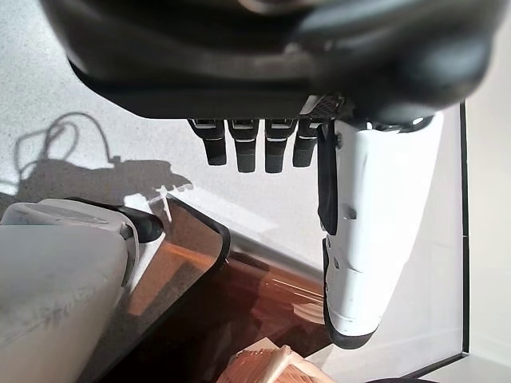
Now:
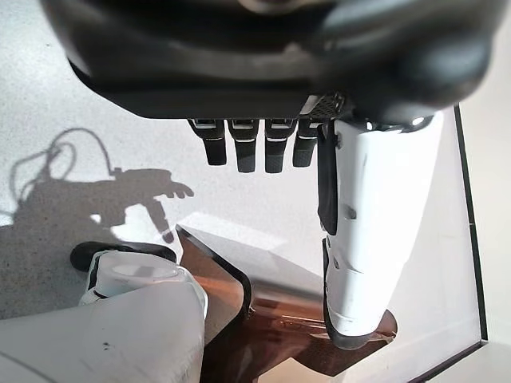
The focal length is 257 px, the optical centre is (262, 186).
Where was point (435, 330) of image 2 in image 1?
[418, 336]
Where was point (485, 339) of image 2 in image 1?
[466, 352]
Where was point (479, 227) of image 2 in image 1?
[472, 239]
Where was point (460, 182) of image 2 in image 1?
[458, 193]
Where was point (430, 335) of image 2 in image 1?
[412, 340]
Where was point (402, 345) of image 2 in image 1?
[381, 345]
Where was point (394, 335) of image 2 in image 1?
hidden
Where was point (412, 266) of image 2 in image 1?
[401, 270]
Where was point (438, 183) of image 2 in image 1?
[436, 191]
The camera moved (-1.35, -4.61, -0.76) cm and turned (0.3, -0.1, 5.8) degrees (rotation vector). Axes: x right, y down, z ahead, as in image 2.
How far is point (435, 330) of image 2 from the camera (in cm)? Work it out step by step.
Same point in image 1: (418, 336)
Lens distortion: small
Without the rotation = (418, 336) rotated by (-0.3, 0.1, -5.8) degrees = (434, 321)
Disparity in y = 321 - 330 = -9 px, too small to triangulate
Depth by eye ≈ 116.9 cm
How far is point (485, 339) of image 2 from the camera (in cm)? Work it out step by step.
Same point in image 1: (466, 352)
Lens distortion: small
Without the rotation = (466, 352) rotated by (-0.3, 0.1, -5.8) degrees = (483, 333)
Disparity in y = 333 - 339 = -6 px, too small to triangulate
Depth by eye ≈ 137.2 cm
